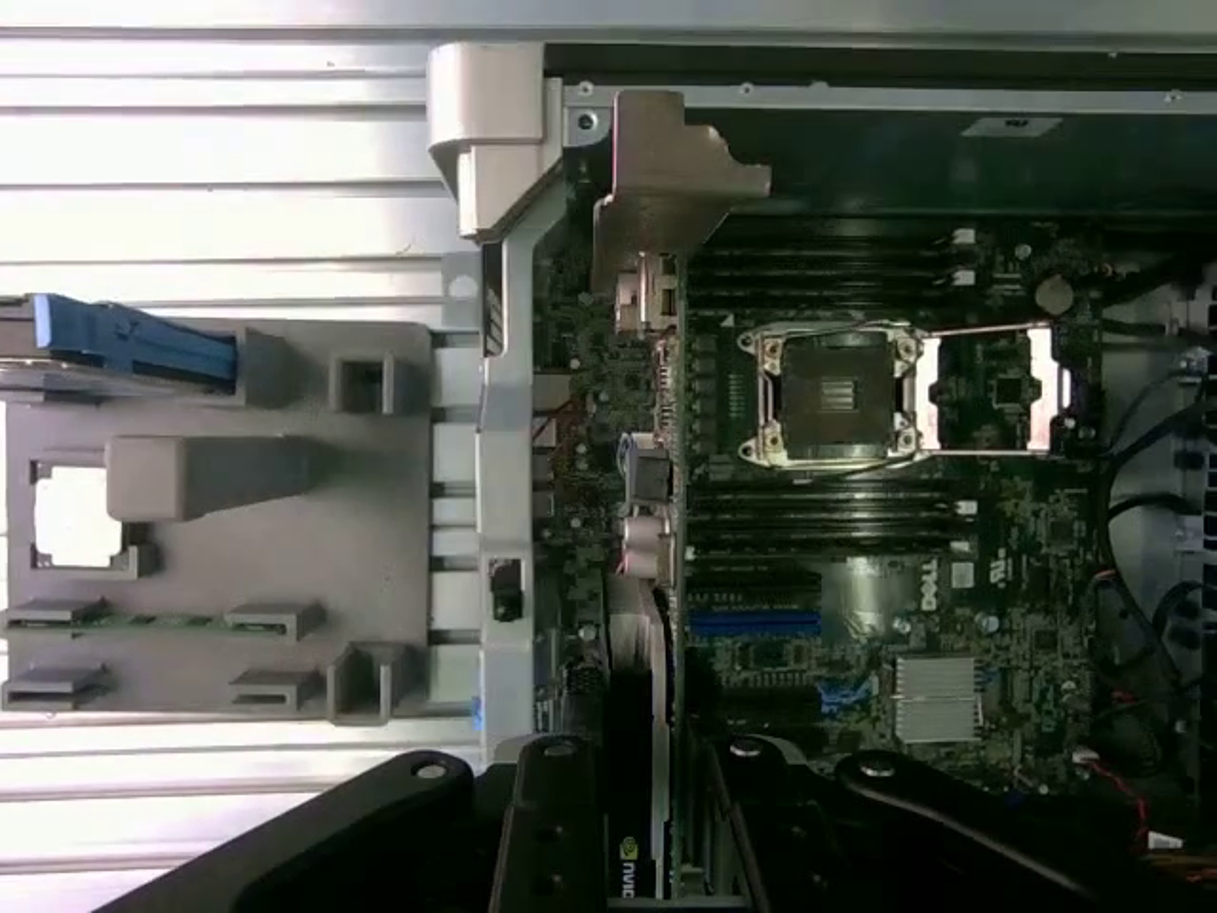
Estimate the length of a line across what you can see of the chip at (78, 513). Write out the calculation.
Real size ≈ 5.1 cm
Edges: (78, 466), (78, 567)
Size in the image = 567 − 466 = 101 px
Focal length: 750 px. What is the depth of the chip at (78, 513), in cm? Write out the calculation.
Distance from the camera = focal length × real size / size in the image = 750 × 5.1 / 101 = 37.9 cm
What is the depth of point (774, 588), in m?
0.387
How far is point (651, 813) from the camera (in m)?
0.133
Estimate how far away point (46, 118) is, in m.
0.385
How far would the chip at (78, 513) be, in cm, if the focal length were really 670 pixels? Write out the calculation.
Distance from the camera = focal length × real size / size in the image = 670 × 5.1 / 101 = 33.8 cm
